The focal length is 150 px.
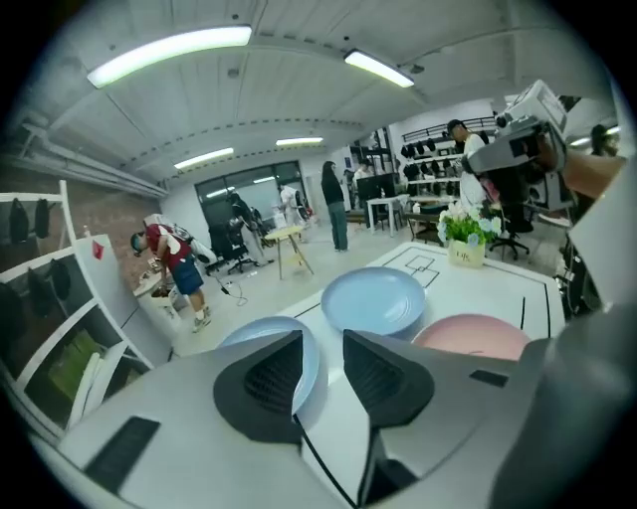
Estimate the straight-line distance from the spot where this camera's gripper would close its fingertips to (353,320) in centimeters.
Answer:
26.3

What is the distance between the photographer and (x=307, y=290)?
6.387 feet

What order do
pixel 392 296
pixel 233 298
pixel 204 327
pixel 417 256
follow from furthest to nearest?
pixel 233 298, pixel 204 327, pixel 417 256, pixel 392 296

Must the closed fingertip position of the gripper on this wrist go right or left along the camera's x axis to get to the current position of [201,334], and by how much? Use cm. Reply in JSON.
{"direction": "left", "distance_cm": 151.1}

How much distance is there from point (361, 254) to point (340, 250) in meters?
0.458

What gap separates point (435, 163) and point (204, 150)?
4983mm

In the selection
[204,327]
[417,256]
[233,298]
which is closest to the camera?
[417,256]

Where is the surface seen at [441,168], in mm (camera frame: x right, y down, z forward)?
(2343, -1731, 2247)

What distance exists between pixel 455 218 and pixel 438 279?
20.2 cm

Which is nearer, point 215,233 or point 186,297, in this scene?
point 186,297

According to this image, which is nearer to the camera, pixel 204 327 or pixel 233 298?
pixel 204 327

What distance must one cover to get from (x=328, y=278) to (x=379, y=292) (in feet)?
5.589

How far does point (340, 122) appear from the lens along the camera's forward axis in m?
3.246

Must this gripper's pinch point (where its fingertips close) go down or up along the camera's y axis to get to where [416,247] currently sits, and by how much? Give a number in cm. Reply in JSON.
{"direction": "up", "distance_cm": 9.4}

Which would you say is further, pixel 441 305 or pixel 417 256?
pixel 417 256

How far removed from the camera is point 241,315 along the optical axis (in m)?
1.716

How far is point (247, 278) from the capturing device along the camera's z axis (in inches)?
105.84

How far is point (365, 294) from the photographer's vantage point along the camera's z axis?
405mm

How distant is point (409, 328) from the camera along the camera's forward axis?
0.264 metres

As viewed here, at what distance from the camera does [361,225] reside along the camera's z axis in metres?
4.286

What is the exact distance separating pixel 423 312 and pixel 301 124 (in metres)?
4.172

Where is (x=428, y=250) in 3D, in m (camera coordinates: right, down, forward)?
(0.433, -0.026, 0.539)

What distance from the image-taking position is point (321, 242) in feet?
11.936

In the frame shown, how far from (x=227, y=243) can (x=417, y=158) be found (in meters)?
4.666

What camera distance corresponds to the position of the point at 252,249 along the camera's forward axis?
293.0 cm

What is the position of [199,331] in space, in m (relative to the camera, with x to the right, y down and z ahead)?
(-1.586, 0.978, 1.517)

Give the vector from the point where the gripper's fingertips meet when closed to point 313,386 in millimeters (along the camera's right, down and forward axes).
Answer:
(-24, 177, 108)
